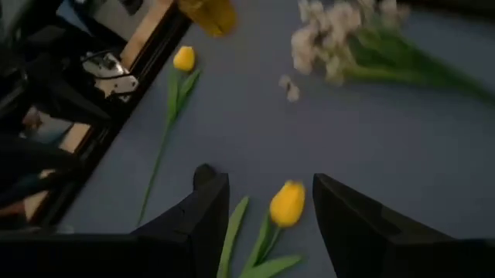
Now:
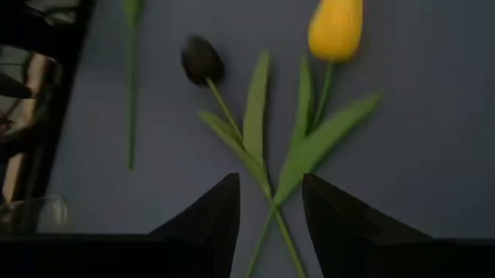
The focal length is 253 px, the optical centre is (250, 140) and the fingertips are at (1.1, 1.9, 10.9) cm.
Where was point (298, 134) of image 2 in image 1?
[250, 262]
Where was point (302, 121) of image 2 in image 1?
[255, 254]
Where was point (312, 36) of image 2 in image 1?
[271, 207]
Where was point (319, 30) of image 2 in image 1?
[275, 206]
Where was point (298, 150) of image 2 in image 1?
[246, 275]
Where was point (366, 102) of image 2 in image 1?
[291, 259]
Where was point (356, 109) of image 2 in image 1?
[286, 262]
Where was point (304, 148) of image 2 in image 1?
[250, 274]
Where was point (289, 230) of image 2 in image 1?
out of view
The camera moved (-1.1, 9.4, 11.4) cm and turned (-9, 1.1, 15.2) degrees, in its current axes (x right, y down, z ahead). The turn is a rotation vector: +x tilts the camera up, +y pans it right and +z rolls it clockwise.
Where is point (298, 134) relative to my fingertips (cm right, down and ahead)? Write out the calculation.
In image 1: (250, 262)
Lens distortion: small
Without the rotation = (250, 262) rotated by (9, -1.1, -15.2) degrees = (270, 213)
Disparity in y = 213 - 134 = 79 px
Pixels from centre = 213 - 140 = 73 px
Depth = (focal length * move down - pixels from centre * move ahead) / disparity = (253 * 9.4 - 73 * 11.4) / 79 = (2378.2 - 832.2) / 79 = 1546 / 79 = 19.6 cm
Right of the camera = (x - centre x) * depth / focal length = (298 - 250) * 19.6 / 253 = 3.7 cm
Down from the camera = (y - centre y) * depth / focal length = (134 - 140) * 19.6 / 253 = -0.5 cm
Offset = (right, down, depth) - fingertips = (3.7, -0.5, 19.6) - (1.1, 1.9, 10.9) = (2.6, -2.4, 8.7) cm
Is that point where the fingertips would close? no
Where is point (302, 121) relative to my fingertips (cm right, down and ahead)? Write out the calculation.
In image 1: (255, 254)
Lens distortion: small
Without the rotation = (255, 254) rotated by (9, -1.1, -15.2) degrees = (273, 205)
Disparity in y = 205 - 121 = 84 px
Pixels from centre = 205 - 140 = 65 px
Depth = (focal length * move down - pixels from centre * move ahead) / disparity = (253 * 9.4 - 65 * 11.4) / 84 = (2378.2 - 741) / 84 = 1637.2 / 84 = 19.5 cm
Right of the camera = (x - centre x) * depth / focal length = (302 - 250) * 19.5 / 253 = 4.0 cm
Down from the camera = (y - centre y) * depth / focal length = (121 - 140) * 19.5 / 253 = -1.5 cm
Offset = (right, down, depth) - fingertips = (4.0, -1.5, 19.5) - (1.1, 1.9, 10.9) = (2.9, -3.4, 8.6) cm
Is that point where the fingertips would close? no
